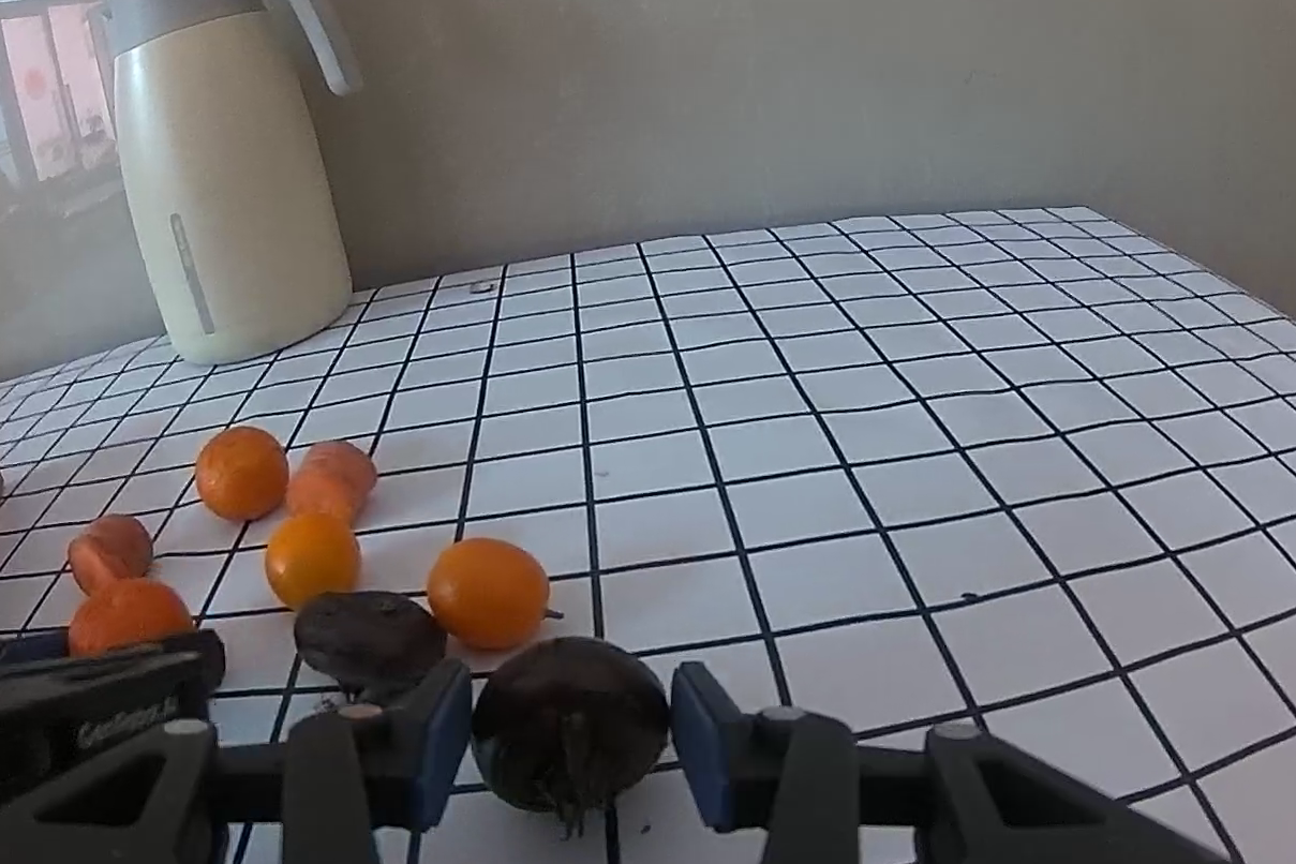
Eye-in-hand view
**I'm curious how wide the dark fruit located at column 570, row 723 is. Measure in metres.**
0.035 metres

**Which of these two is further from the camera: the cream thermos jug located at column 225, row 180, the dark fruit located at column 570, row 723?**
the cream thermos jug

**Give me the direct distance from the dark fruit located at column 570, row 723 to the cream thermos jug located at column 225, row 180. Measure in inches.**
16.1 inches

